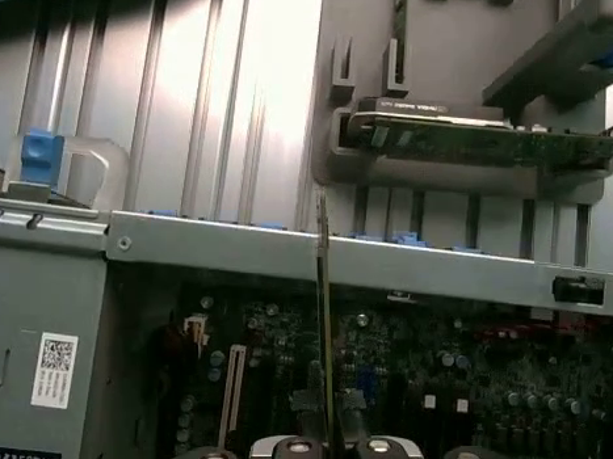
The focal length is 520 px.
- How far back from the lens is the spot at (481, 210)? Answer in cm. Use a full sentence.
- The distance from the camera to the spot at (481, 210) is 36.4 centimetres.
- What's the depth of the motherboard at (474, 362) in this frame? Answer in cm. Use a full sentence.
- The image puts the motherboard at (474, 362) at a depth of 33.4 centimetres.
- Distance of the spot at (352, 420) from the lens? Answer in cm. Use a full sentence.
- In camera coordinates, the spot at (352, 420) has a depth of 12.9 centimetres.
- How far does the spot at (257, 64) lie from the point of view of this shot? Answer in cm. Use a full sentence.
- From the lens, the spot at (257, 64) is about 36.4 centimetres away.
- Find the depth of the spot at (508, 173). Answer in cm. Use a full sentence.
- From the viewpoint of this photo, the spot at (508, 173) is 36.4 centimetres away.
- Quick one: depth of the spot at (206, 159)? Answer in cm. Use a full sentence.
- The spot at (206, 159) has a depth from the camera of 35.5 centimetres.
